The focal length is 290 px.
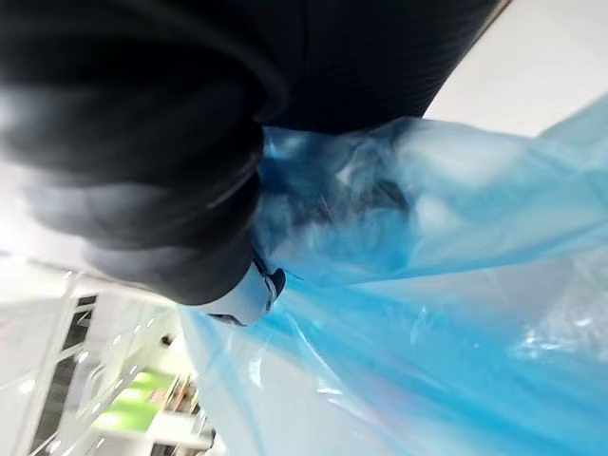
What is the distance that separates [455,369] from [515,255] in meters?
0.065

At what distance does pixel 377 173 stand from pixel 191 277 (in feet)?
0.224

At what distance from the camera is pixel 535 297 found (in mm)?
145

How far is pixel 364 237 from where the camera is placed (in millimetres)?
115

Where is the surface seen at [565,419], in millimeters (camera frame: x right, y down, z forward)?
(124, 82, 128)

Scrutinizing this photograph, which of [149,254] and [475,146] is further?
[475,146]

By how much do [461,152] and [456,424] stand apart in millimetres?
124

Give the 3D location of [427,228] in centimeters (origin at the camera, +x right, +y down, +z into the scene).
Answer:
(6.0, -0.5, 13.1)

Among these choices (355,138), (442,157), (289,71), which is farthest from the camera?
(442,157)

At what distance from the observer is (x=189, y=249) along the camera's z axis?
6.1 cm

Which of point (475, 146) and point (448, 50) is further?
point (475, 146)

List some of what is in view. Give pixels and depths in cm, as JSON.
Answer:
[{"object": "bag", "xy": [456, 314], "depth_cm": 14.7}]

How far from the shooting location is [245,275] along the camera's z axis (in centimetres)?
8.2

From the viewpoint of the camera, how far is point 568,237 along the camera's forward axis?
0.144m

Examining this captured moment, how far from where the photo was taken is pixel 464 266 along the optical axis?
148mm

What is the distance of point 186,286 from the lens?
7.1cm

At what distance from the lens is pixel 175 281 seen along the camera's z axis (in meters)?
0.068

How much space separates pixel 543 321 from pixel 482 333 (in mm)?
31
